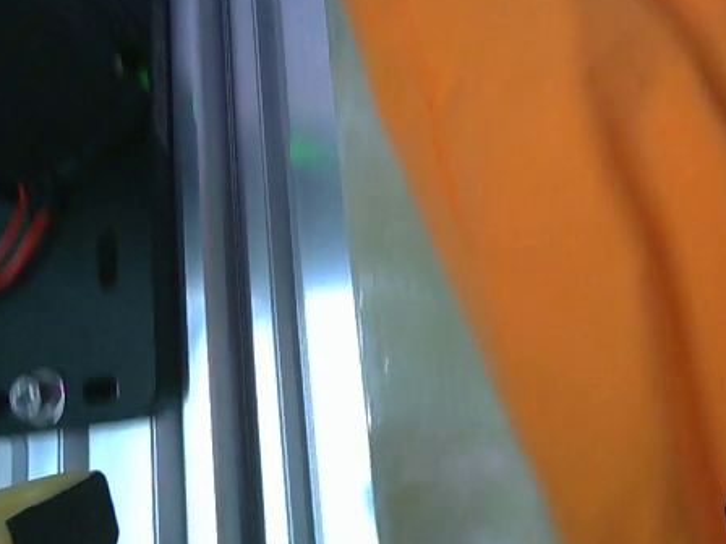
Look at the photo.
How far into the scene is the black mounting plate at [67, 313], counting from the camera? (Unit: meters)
about 0.183 meters

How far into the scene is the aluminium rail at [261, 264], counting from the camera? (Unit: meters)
about 0.176 meters

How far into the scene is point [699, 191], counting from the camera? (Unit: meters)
about 0.134 meters

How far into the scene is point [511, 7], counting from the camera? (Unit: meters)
about 0.159 meters

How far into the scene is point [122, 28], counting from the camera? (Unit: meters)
about 0.192 meters

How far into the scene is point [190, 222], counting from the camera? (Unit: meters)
about 0.183 meters

